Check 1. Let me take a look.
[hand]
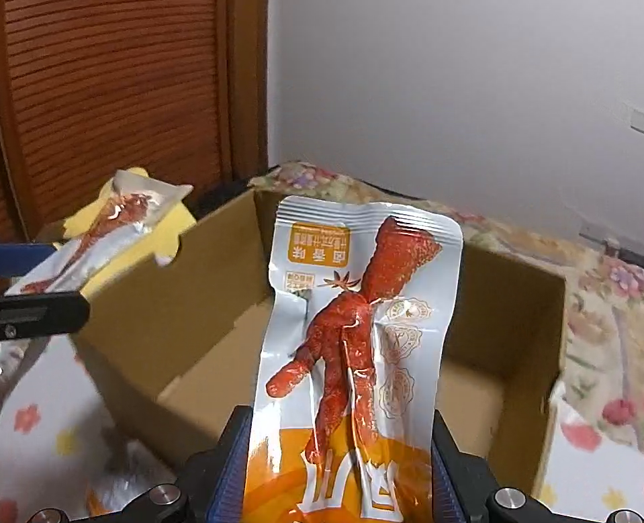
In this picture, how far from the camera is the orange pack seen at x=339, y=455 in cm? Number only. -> 10.0
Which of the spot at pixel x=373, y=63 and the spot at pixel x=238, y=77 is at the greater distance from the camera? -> spot at pixel x=373, y=63
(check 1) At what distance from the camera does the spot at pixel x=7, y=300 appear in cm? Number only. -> 12.7
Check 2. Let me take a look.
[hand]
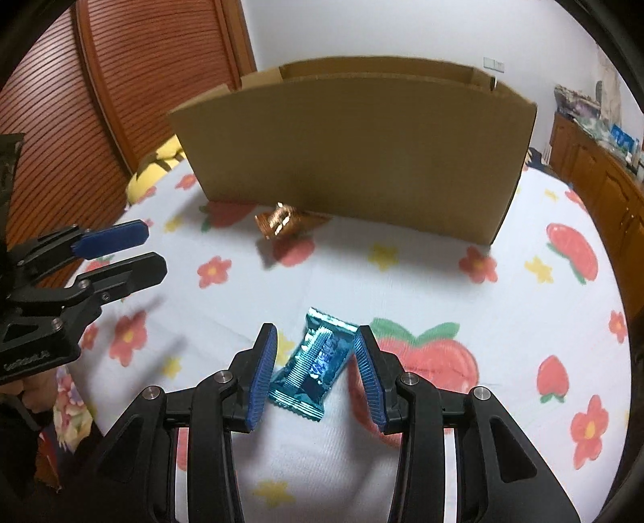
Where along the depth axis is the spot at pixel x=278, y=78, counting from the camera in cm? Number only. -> 30.9
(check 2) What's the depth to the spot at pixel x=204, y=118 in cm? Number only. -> 17.5
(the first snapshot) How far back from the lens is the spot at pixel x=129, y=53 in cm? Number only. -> 85.4
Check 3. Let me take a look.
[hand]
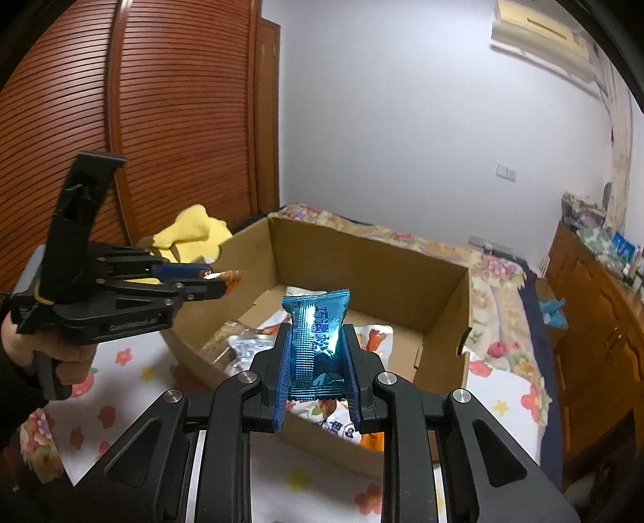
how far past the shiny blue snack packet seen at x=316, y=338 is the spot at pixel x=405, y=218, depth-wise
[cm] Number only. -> 183.1
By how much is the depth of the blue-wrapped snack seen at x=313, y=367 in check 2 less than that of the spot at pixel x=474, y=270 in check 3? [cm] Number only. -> 87.3
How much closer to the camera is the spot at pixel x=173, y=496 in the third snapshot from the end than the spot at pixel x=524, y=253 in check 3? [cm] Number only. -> 145.0
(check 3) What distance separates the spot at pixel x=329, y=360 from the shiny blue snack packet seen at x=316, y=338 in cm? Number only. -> 1.2
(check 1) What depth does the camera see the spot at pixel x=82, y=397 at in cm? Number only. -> 33.6
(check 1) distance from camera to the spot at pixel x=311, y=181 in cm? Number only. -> 137.4
